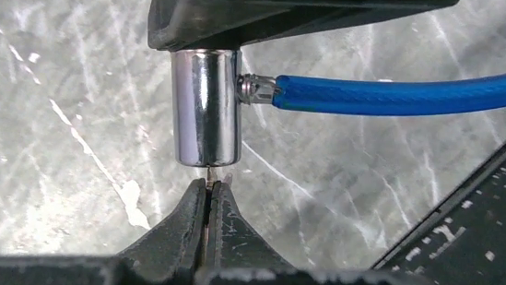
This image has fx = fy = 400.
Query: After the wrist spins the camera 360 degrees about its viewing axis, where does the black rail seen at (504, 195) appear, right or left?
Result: right
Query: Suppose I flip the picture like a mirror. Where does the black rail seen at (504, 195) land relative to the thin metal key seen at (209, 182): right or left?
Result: left
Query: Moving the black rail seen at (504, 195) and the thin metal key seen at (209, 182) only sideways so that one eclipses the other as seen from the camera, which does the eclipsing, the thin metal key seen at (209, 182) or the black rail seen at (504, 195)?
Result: the thin metal key
